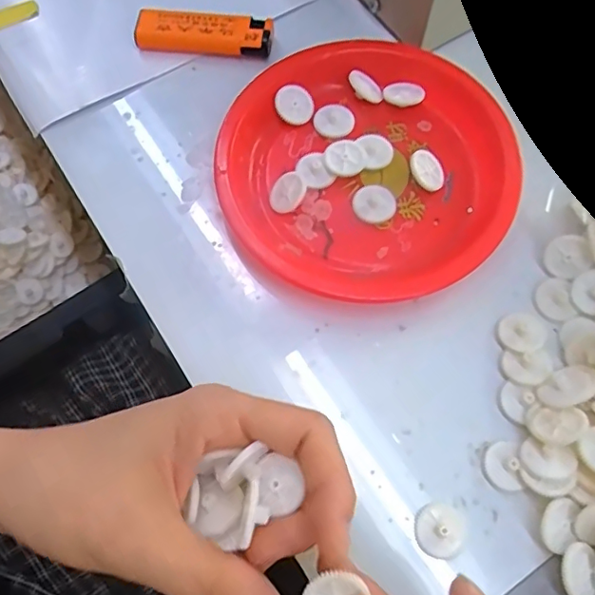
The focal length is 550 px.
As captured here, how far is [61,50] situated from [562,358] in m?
0.327

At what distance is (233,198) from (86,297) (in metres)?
0.157

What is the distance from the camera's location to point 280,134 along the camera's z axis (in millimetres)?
305

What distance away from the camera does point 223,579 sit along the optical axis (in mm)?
174

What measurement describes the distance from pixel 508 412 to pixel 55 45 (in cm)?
32.8

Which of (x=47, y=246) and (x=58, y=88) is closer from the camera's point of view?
(x=58, y=88)

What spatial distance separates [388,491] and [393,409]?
3.7 cm

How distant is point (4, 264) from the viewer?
1.446 ft

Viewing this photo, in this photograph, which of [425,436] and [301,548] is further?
[425,436]

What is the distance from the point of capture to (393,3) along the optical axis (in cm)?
31.9

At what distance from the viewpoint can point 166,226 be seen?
291mm

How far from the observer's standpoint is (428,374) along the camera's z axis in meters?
0.262

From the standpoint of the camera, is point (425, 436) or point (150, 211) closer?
point (425, 436)

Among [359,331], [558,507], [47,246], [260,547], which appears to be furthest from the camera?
[47,246]

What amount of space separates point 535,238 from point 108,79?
25.3 centimetres

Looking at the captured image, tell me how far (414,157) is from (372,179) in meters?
0.024

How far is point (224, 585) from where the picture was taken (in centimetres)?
17.4

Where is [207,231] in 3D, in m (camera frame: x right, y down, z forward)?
(-0.047, -0.035, 0.288)

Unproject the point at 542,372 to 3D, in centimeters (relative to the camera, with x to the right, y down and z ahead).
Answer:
(11.2, 3.4, 25.1)

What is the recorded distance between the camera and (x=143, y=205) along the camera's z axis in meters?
0.295

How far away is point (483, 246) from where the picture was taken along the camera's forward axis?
0.882ft

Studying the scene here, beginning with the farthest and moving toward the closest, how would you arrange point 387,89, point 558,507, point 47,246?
1. point 47,246
2. point 387,89
3. point 558,507

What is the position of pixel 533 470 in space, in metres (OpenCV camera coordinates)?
(0.101, 0.074, 0.235)
